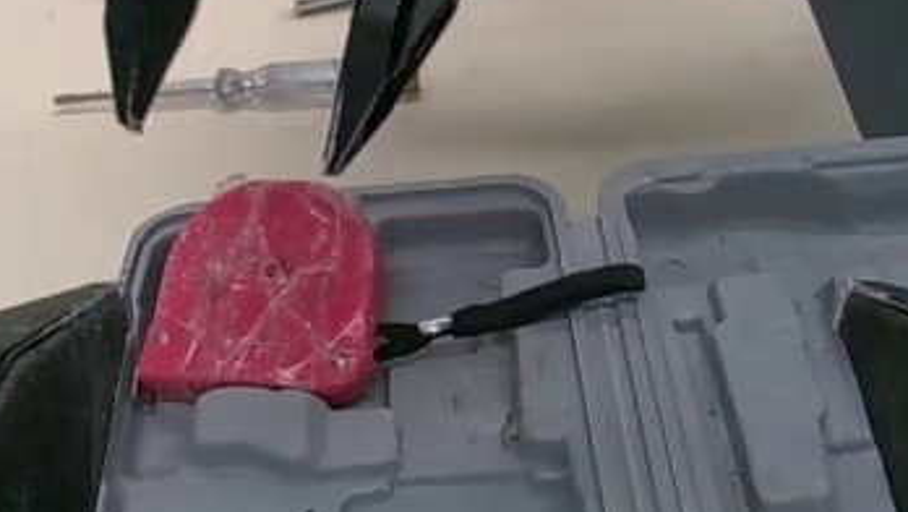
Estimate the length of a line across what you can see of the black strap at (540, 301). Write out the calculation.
Actual size ≈ 6.7 cm
Edges: (378, 345), (643, 274)
Size in the image = √((643 - 378)² + (345 - 274)²) = 274 px
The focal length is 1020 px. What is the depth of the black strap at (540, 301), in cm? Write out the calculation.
Distance = focal length × actual size / size in the image = 1020 × 6.7 / 274 = 24.9 cm
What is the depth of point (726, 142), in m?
0.311
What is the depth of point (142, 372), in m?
0.254
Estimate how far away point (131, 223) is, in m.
0.320
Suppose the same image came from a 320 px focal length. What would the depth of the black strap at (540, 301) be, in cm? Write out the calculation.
Distance = focal length × actual size / size in the image = 320 × 6.7 / 274 = 7.8 cm
